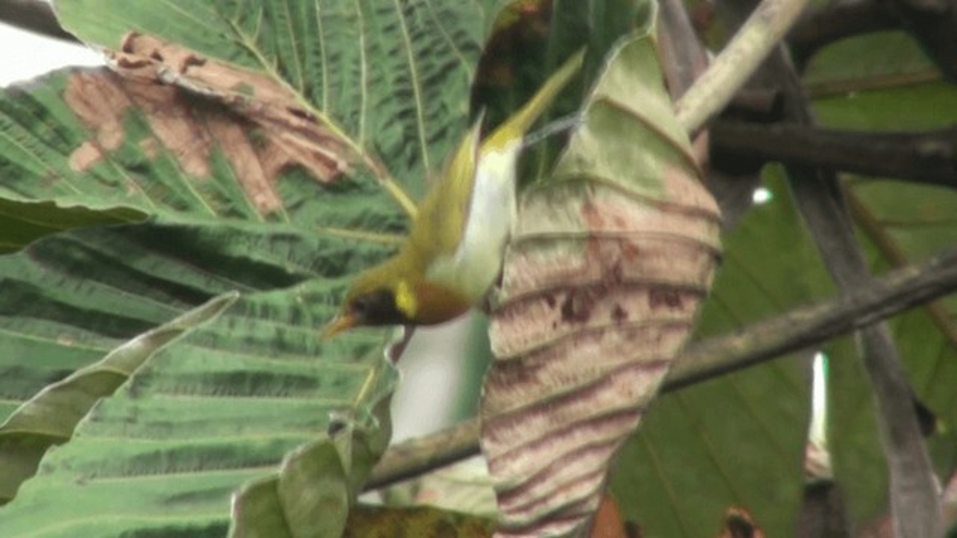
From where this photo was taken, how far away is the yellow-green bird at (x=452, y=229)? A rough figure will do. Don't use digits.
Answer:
ninety-eight centimetres
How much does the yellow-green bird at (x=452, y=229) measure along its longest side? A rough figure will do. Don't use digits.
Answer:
thirteen centimetres
